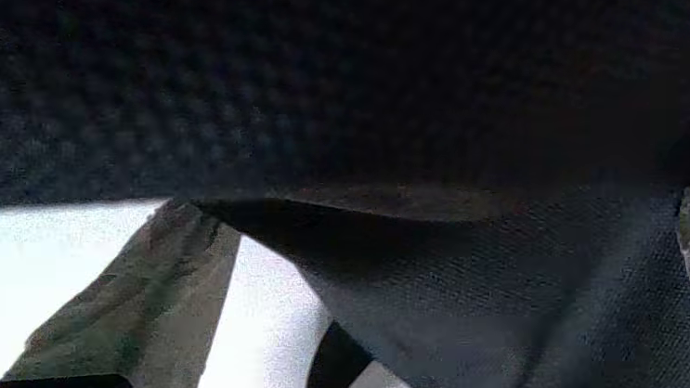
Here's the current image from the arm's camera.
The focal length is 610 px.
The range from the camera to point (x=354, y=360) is 19.0 centimetres.
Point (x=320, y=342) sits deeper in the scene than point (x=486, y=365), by 3.7 centimetres.
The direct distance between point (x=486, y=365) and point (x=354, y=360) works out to 5.5 centimetres.
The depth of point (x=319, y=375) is 18.6 centimetres.
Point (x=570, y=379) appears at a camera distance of 14.0 centimetres.
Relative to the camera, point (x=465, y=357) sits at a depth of 14.5 centimetres.
